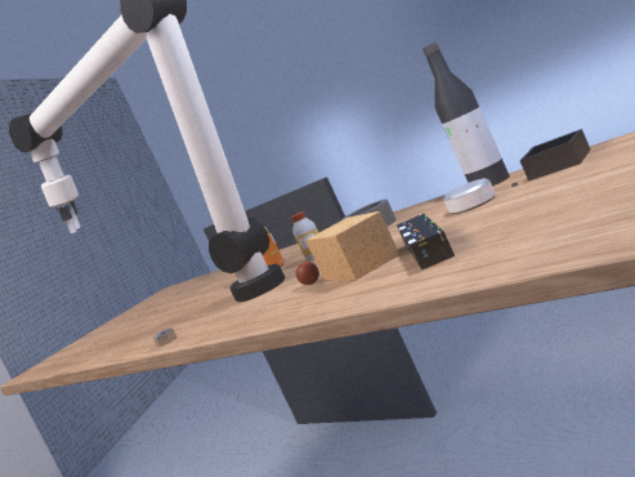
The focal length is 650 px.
**Question:** Assess if the box @ [353, 248] is at a larger distance from the camera than the spot at [236, 292].
1) No 2) Yes
**Answer:** 1

**Question:** Assess if the can @ [469, 196] is at a larger distance from the camera than the spot at [304, 245].
1) Yes 2) No
**Answer:** 2

**Question:** Assess if the bottle @ [464, 123] is at a larger distance from the camera than the spot at [380, 243].
1) Yes 2) No
**Answer:** 1

**Question:** Assess if the spot at [371, 261] is at a larger distance from the camera than the spot at [79, 348].
1) No 2) Yes
**Answer:** 1

**Question:** Assess if the spot at [255, 346] is at a larger distance from the camera than the spot at [280, 284].
1) No 2) Yes
**Answer:** 1

**Question:** What is the true 3D distance from the can @ [469, 196] to the box @ [353, 248]?
1) 26cm 2) 42cm
**Answer:** 1

**Question:** Please determine how far apart the bottle @ [464, 123] and the spot at [280, 284] are.
1) 82cm 2) 142cm 3) 27cm 4) 47cm
**Answer:** 4

